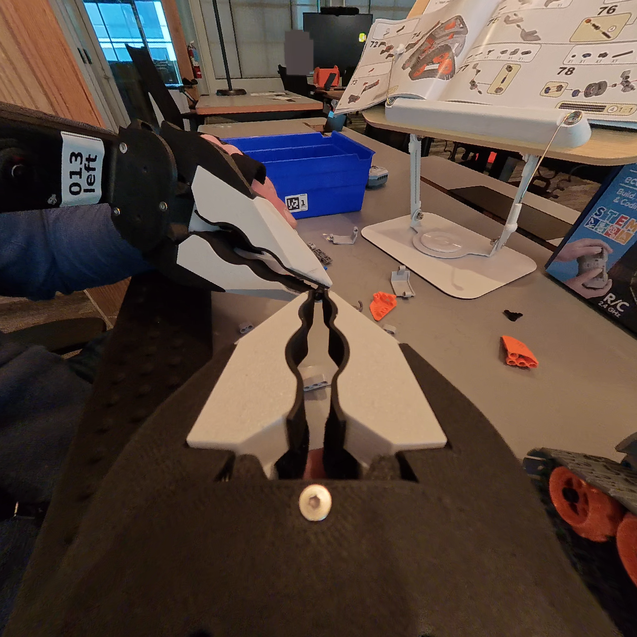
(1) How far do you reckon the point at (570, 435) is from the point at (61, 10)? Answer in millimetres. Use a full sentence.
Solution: The actual distance between the point at (570, 435) and the point at (61, 10) is close to 6031 mm.
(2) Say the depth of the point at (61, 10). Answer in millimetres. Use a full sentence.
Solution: Seen from the camera, the point at (61, 10) lies at a depth of 3314 mm.
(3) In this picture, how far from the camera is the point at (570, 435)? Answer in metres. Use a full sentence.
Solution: The estimated depth of the point at (570, 435) from the camera is 0.208 m.
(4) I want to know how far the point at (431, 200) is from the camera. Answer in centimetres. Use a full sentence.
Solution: The distance from the camera to the point at (431, 200) is 56.3 cm.
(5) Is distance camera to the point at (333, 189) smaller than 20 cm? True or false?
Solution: false
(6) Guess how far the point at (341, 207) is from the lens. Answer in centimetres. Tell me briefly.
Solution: The point at (341, 207) sits 51.3 cm from the camera.
